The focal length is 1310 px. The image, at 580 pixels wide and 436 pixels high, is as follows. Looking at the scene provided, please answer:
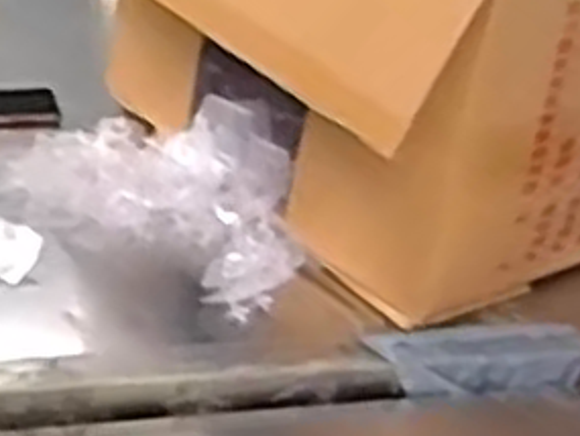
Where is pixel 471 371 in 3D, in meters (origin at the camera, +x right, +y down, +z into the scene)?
(0.166, 0.143, 1.270)

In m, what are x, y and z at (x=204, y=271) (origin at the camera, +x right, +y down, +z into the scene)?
(-0.086, 0.054, 1.320)

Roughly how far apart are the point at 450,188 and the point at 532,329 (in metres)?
0.19

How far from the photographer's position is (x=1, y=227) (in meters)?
1.25

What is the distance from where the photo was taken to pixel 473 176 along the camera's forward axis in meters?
1.22

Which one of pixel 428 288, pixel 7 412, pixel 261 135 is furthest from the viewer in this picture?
pixel 261 135

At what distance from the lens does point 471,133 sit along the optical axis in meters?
1.20

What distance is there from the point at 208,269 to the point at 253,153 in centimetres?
16.2

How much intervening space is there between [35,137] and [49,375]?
0.41 m

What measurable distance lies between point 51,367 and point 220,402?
0.520 feet

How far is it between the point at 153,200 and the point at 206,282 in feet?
0.45

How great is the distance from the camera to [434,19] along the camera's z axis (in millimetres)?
1107

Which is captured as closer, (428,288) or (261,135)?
(428,288)

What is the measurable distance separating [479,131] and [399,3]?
0.15 metres

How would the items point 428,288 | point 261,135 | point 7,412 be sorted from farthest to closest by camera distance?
point 261,135
point 428,288
point 7,412

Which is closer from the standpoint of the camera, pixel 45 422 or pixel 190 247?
pixel 45 422

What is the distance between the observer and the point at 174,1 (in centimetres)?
135.8

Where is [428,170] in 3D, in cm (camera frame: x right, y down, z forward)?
(12.3, -4.4, 121.7)

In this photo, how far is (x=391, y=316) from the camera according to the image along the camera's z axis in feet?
4.23

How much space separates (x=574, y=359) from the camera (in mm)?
1300

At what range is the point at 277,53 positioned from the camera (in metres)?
1.24

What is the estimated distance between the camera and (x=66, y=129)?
1518mm
